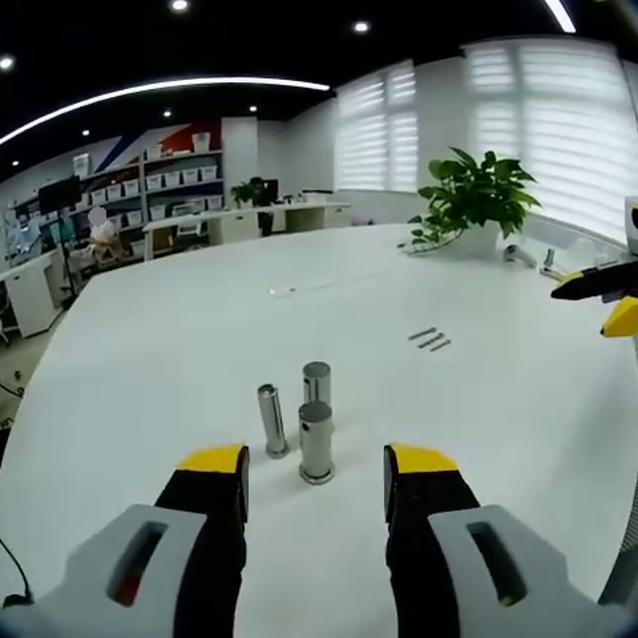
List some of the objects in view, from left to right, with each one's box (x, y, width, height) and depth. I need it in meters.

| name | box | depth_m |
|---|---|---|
| white storage bin | [122, 179, 18, 18] | 3.841 |
| white desk | [144, 202, 207, 59] | 2.812 |
| white storage bin | [145, 174, 17, 17] | 4.012 |
| white storage bin | [149, 205, 17, 16] | 4.277 |
| white storage bin | [206, 195, 17, 15] | 4.707 |
| silver metal cylinder | [258, 384, 30, 75] | 0.196 |
| silver metal cylinder | [299, 401, 35, 84] | 0.154 |
| silver metal cylinder | [303, 362, 28, 43] | 0.187 |
| white window blind | [335, 61, 82, 132] | 3.077 |
| green potted plant | [409, 148, 132, 109] | 0.662 |

